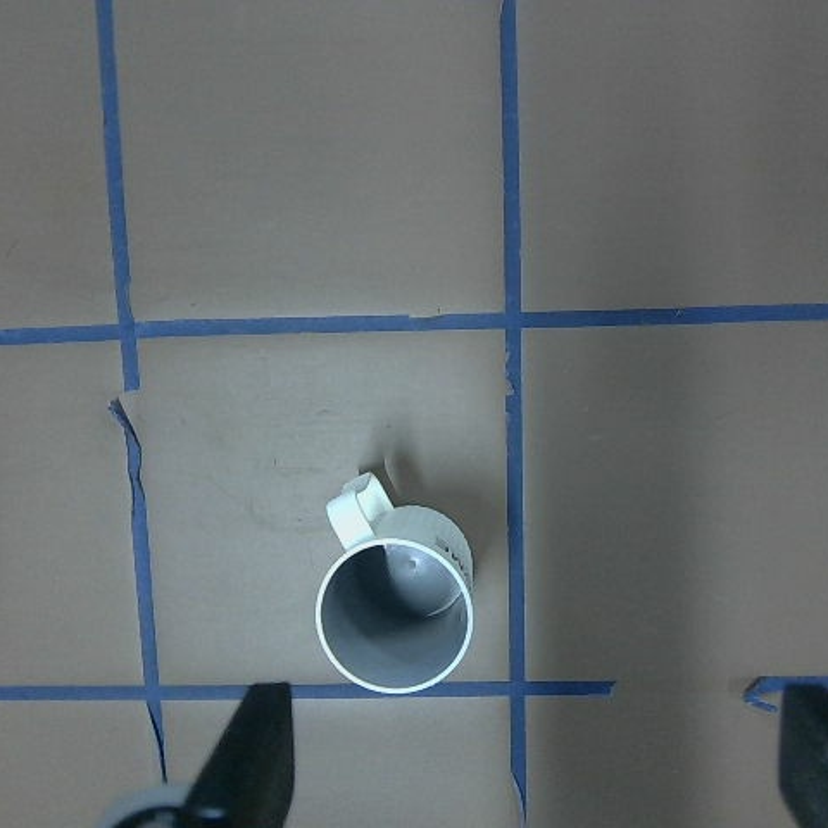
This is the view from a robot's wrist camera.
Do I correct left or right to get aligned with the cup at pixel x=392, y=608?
left
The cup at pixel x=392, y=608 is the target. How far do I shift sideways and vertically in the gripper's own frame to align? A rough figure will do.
left: 0.06 m, down: 0.10 m
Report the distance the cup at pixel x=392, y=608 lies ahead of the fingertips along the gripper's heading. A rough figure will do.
0.34 m
